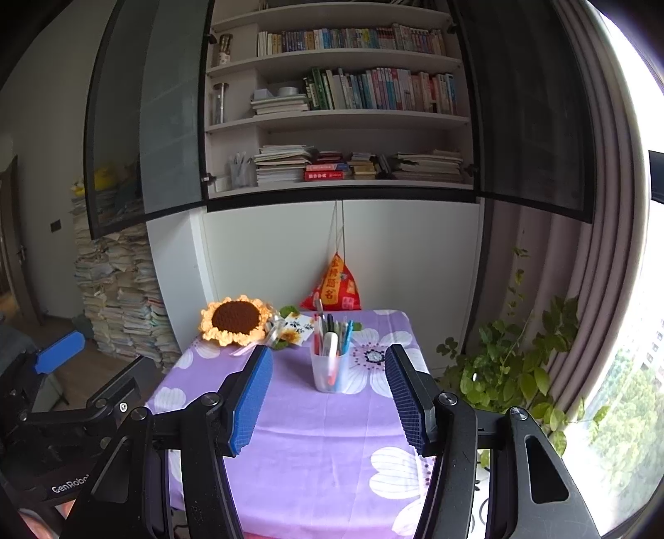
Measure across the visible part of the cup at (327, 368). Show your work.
Real span ≈ 6.5 cm
Opposite edges: (312, 368), (348, 368)
Span in the image = 348 - 312 = 36 px
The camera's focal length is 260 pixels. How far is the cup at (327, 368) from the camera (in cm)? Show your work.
Depth = focal length * real span / span in the image = 260 * 6.5 / 36 = 46.9 cm
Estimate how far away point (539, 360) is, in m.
0.496
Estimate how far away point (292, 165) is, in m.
0.836
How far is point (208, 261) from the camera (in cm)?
92.2
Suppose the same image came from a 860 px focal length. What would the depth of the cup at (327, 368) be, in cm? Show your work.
Depth = focal length * real span / span in the image = 860 * 6.5 / 36 = 155.3 cm
